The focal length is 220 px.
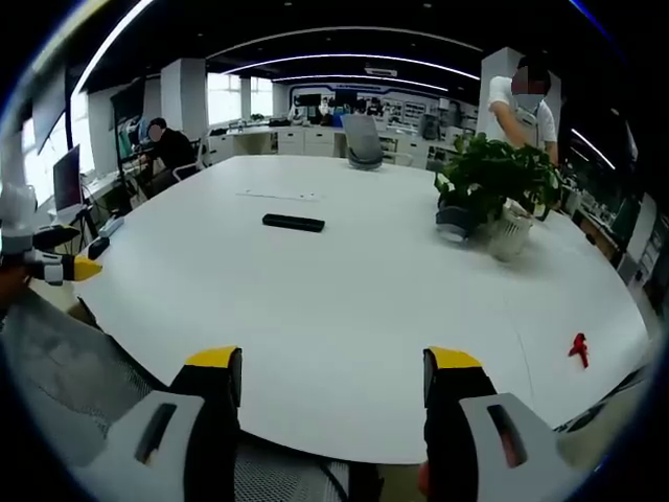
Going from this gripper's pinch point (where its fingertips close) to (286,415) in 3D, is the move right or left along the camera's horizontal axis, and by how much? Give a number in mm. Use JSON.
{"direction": "left", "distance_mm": 62}

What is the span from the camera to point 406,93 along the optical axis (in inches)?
171.43

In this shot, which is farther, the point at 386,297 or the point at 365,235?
the point at 365,235

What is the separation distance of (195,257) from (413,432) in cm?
48.1

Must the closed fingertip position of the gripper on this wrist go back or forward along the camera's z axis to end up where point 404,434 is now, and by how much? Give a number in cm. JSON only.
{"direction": "forward", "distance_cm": 4.2}

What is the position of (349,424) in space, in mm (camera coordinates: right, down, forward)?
(18, 187, 185)

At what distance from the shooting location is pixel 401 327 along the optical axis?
29.5 cm

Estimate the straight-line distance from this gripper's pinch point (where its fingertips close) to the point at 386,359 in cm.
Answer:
16.2

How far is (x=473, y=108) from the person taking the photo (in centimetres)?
368.4

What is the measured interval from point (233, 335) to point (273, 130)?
301.6 cm

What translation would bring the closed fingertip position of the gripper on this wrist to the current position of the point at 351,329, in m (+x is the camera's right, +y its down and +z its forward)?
(0.015, 0.054, 0.165)

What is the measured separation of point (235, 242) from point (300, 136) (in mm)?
2540

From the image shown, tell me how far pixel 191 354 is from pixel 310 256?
274mm

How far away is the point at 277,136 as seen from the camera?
8.942 feet

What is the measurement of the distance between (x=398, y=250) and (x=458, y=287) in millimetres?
147

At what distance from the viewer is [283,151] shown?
268.4cm

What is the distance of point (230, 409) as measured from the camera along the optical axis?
6.7cm

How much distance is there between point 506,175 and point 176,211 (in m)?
0.950

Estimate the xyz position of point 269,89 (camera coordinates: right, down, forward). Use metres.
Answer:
(-1.868, -4.741, 5.013)

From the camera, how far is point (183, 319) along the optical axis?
0.912 feet

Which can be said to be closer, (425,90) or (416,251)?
(416,251)

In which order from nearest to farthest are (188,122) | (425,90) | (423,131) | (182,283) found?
(182,283) → (423,131) → (188,122) → (425,90)

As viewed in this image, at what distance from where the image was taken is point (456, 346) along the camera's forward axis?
0.262 meters

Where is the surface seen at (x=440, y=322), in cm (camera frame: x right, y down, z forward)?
(16.6, 11.0, 30.0)

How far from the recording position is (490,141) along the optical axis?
17.22 inches

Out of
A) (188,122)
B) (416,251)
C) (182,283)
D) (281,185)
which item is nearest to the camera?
(182,283)

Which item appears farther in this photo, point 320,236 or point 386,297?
point 320,236
